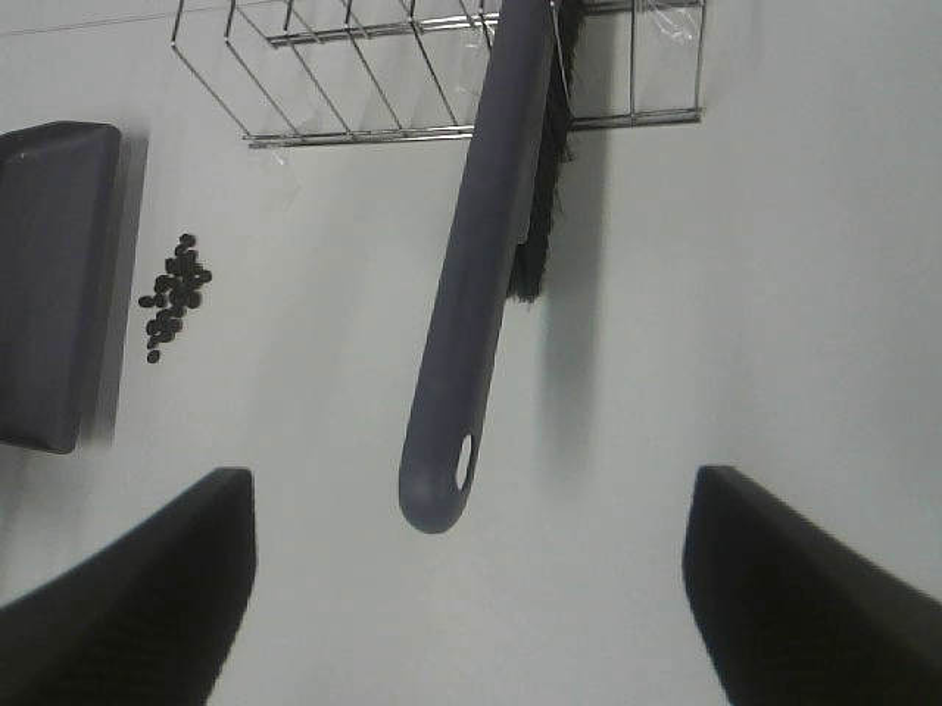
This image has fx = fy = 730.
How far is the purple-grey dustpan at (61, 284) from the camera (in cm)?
52.7
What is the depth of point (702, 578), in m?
0.113
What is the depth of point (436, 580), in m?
0.410
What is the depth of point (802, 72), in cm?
42.5
